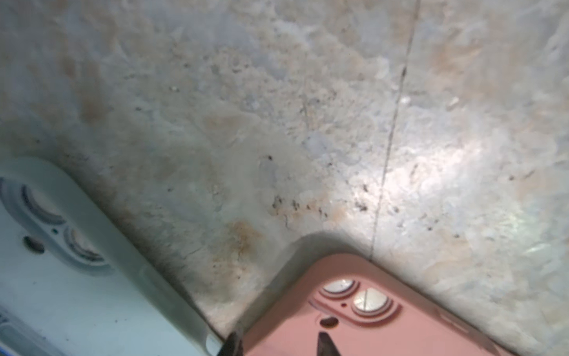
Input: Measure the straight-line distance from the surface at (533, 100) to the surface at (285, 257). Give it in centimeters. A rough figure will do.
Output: 9 cm.
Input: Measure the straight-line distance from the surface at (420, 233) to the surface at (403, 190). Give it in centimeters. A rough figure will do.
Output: 2 cm.
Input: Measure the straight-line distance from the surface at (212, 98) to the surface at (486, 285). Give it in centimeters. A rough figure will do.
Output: 12 cm.
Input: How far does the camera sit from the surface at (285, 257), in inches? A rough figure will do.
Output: 4 in.
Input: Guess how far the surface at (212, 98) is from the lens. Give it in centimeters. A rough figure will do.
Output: 7 cm.
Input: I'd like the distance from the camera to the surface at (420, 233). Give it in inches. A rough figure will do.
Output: 4 in.
